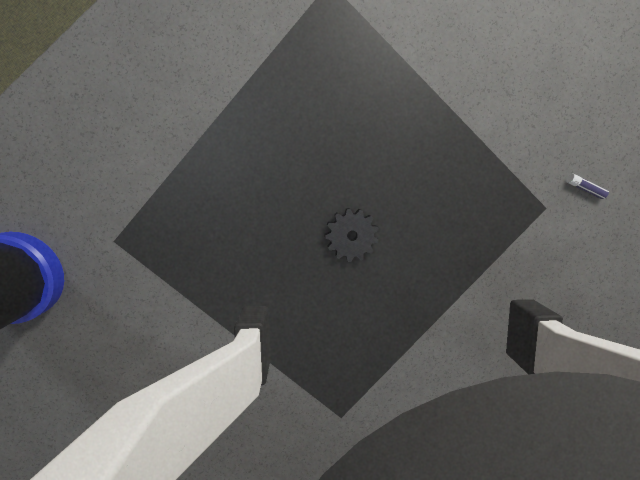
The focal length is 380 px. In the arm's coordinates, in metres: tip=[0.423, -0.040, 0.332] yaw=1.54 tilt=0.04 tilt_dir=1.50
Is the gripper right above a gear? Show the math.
Gear: pixel (355, 243)
Going straight down, the gripper lands at: (327, 221)
Gap right in the picture ≈ 0.028 m
Gap up in the picture ≈ -0.021 m
Picture right, in the arm's axes = (cos(yaw), sin(yaw)) = (cos(1.54), sin(1.54)) = (0.031, 1.000)
Picture up, in the arm's axes = (-sin(yaw), cos(yaw)) = (-1.000, 0.031)
Move = gap right × picture right + gap up × picture up = 0.028 × (0.031, 1.000) + (-0.021) × (-1.000, 0.031) = (0.022, 0.027) m
Goal = tip + move = (0.423, -0.040) + (0.022, 0.027) = (0.445, -0.013) m
Distance to move = √(0.022² + 0.027²) = 0.035 m
Lined up (within 0.02 m)? 0.035 ≥ 0.02, so no
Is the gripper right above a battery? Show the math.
Battery: pixel (587, 186)
Going straight down, the gripper lands at: (327, 221)
Gap right in the picture ≈ 0.271 m
Gap up in the picture ≈ 0.032 m
Picture right, in the arm's axes = (cos(yaw), sin(yaw)) = (cos(1.54), sin(1.54)) = (0.031, 1.000)
Picture up, in the arm's axes = (-sin(yaw), cos(yaw)) = (-1.000, 0.031)
Move = gap right × picture right + gap up × picture up = 0.271 × (0.031, 1.000) + 0.032 × (-1.000, 0.031) = (-0.024, 0.272) m
Goal = tip + move = (0.423, -0.040) + (-0.024, 0.272) = (0.399, 0.232) m
Distance to move = √((-0.024)² + 0.272²) = 0.273 m
Lined up (within 0.02 m)? 0.273 ≥ 0.02, so no
